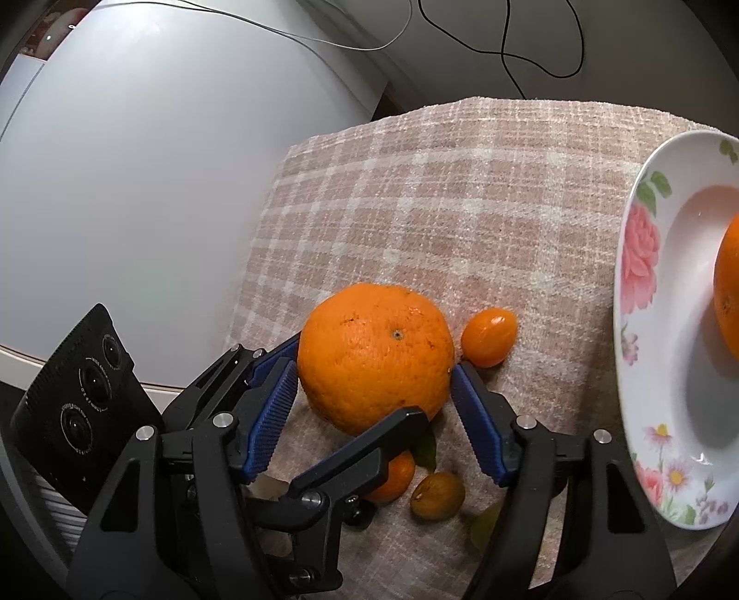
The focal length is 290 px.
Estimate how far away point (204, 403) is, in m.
0.138
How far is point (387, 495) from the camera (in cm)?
11.9
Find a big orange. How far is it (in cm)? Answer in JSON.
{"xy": [375, 351], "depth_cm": 10.3}
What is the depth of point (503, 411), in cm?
7.9
